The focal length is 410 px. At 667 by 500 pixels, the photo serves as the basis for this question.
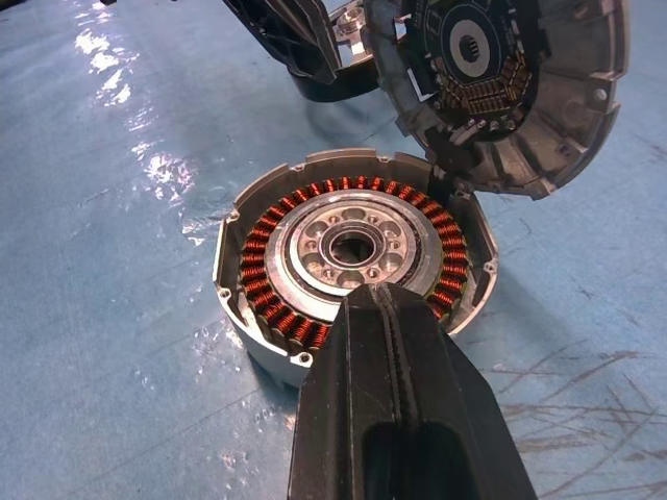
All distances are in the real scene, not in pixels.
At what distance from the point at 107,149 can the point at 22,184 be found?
4.7cm

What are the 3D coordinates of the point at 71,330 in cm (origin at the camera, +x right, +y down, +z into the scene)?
(-10.1, 3.1, 16.2)

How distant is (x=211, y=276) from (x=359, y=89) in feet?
0.407

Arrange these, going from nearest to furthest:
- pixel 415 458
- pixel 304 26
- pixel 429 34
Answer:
pixel 415 458
pixel 429 34
pixel 304 26

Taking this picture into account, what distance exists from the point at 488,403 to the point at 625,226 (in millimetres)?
158

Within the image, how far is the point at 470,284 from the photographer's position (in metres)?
0.138

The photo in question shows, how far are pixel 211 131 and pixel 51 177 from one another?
89mm

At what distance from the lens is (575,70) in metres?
0.090

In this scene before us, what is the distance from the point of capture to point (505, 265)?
0.169 m

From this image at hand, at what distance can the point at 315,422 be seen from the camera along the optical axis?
2.48 inches

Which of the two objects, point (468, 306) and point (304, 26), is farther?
point (304, 26)

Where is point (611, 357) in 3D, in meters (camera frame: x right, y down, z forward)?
(0.098, 0.037, 0.141)

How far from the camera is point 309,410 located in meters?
0.066

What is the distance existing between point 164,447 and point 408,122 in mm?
143

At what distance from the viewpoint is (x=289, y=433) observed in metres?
0.133

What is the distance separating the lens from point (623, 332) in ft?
0.480

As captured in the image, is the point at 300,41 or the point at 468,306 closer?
the point at 468,306

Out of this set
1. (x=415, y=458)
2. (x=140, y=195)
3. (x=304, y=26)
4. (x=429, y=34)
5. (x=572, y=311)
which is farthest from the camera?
(x=140, y=195)

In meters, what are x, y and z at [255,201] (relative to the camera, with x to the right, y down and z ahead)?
(-0.028, -0.020, 0.161)

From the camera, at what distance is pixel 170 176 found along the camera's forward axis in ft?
0.710

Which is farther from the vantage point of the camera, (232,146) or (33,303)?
(232,146)

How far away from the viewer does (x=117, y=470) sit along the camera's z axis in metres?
0.129
